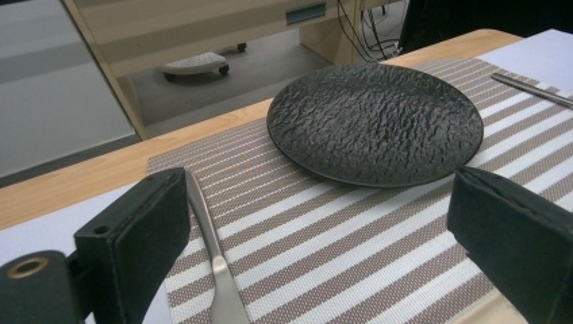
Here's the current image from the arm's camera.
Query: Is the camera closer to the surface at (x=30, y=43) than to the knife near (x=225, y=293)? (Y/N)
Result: N
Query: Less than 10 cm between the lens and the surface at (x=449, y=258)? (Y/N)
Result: N
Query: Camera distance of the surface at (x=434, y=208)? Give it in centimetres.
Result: 23 cm
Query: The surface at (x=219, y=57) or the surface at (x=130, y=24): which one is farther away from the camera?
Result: the surface at (x=219, y=57)
